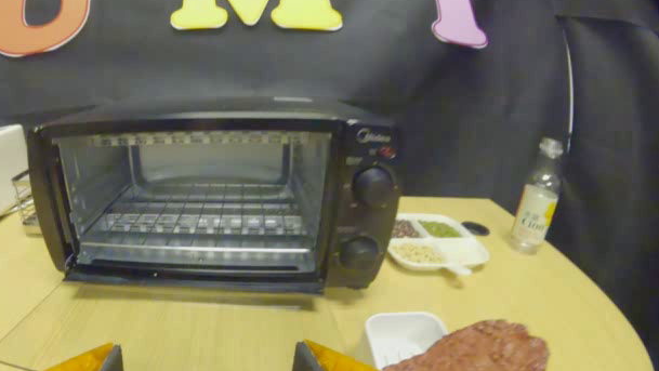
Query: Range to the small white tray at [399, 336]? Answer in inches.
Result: 10
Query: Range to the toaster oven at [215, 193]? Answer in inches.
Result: 19
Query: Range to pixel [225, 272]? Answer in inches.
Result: 12
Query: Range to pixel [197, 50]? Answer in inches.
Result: 24
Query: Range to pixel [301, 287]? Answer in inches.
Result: 13
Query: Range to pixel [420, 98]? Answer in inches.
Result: 29
